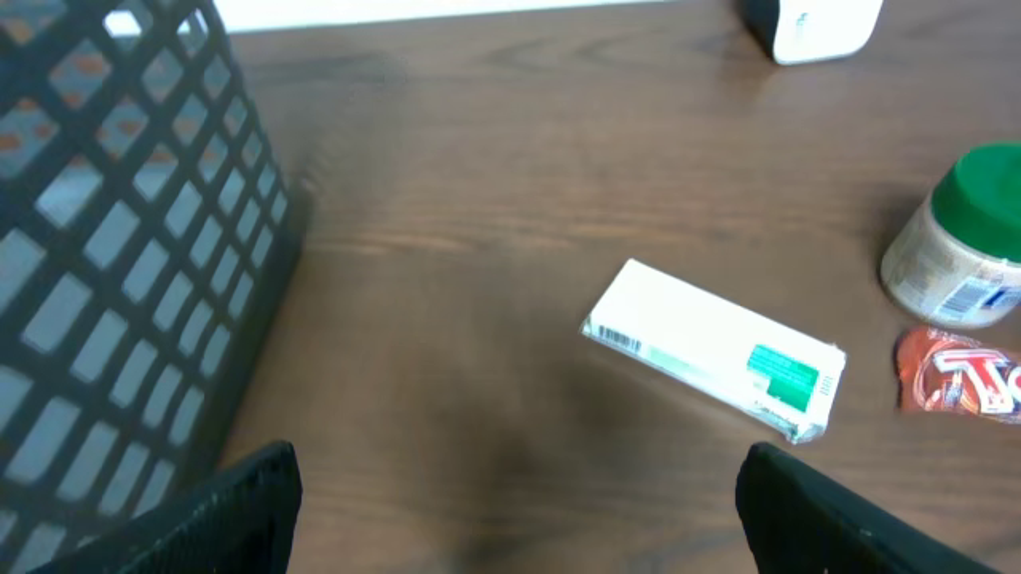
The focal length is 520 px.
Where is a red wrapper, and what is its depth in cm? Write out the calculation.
Location: (959, 373)
Edge pixels: (955, 412), (965, 337)
Apparent size = √((965 - 955)² + (412 - 337)²) = 76 px
Real size ≈ 4.2 cm
Distance = focal length × real size / apparent size = 520 × 4.2 / 76 = 28.7 cm
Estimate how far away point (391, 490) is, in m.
0.271
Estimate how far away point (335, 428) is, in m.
0.294
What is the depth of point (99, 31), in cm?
18.9
